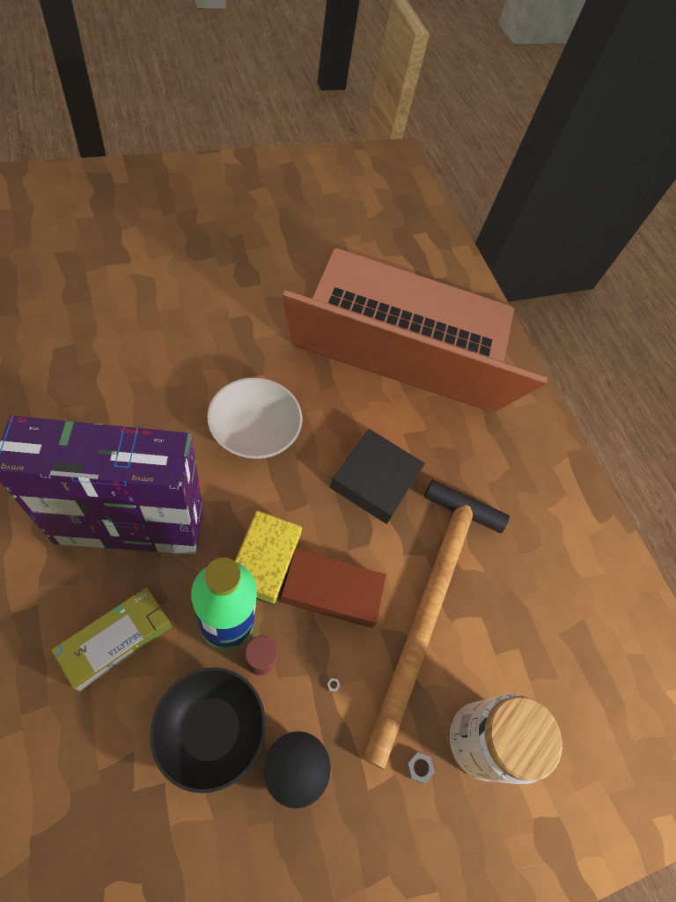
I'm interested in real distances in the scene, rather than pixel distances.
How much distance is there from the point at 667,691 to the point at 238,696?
51.4 cm

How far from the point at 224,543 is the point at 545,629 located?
0.409 metres

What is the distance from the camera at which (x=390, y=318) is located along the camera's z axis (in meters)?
0.891

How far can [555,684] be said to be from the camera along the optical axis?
67.6cm

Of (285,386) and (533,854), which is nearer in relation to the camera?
(533,854)

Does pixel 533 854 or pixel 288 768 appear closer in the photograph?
pixel 288 768

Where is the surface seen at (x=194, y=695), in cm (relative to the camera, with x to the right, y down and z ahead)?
(-15.1, 25.8, 60.4)

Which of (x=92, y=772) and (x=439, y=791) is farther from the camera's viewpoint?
(x=439, y=791)

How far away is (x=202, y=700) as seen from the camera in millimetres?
608

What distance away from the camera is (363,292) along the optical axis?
91.1cm

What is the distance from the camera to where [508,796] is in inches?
24.13

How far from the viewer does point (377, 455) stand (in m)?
0.751

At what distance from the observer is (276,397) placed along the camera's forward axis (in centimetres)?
78.7

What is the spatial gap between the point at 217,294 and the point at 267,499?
0.348m

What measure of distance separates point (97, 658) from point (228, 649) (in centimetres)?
13.6

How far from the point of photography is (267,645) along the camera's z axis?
1.977ft

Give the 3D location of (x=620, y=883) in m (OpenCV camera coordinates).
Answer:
(0.293, 0.446, 0.591)

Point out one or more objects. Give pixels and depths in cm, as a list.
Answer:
- box [377,476]: 73.7 cm
